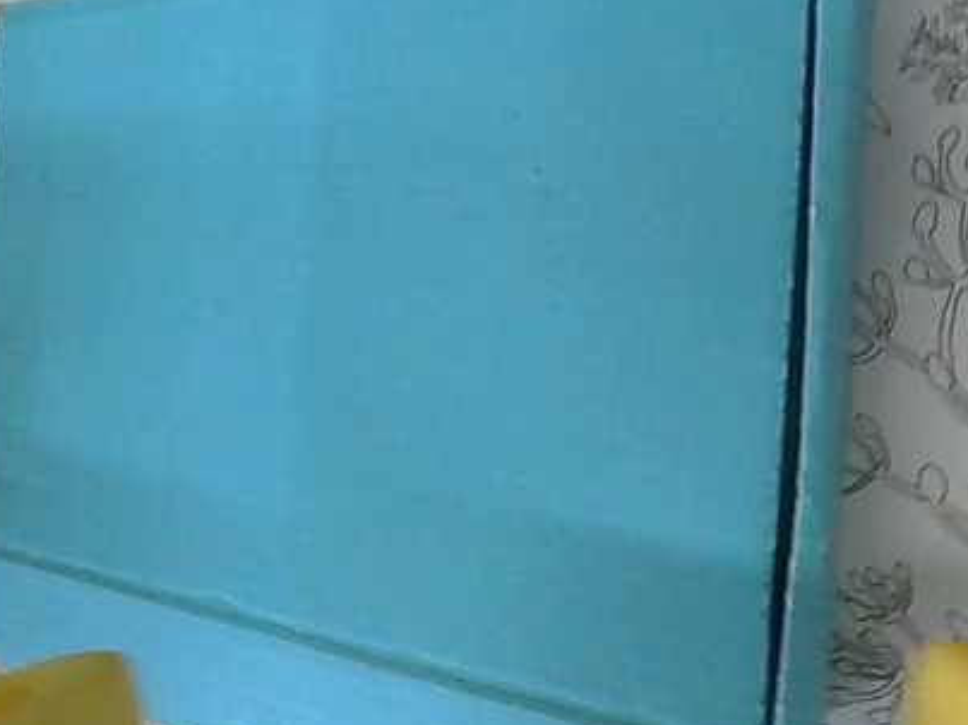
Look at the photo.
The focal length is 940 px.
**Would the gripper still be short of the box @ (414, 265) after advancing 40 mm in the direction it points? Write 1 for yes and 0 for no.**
1

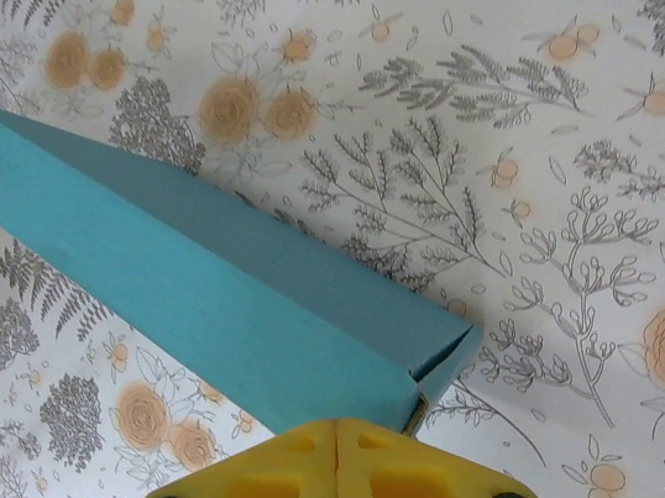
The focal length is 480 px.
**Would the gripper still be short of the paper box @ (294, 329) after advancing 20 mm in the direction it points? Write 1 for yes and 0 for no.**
1

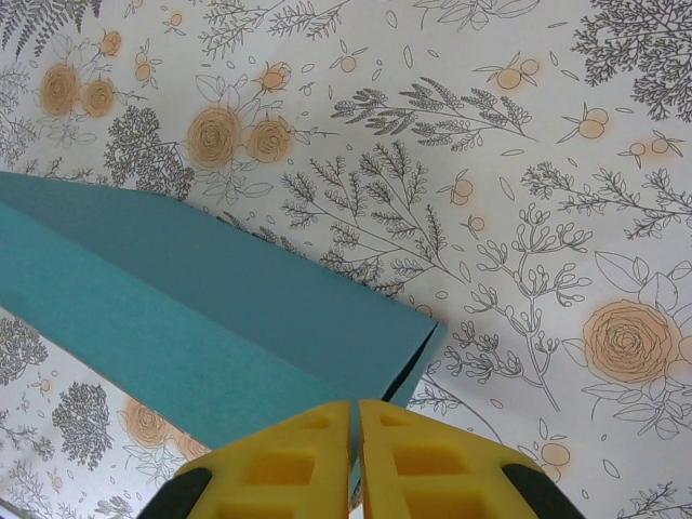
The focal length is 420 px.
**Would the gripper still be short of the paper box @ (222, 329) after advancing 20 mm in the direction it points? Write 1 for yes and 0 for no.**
1

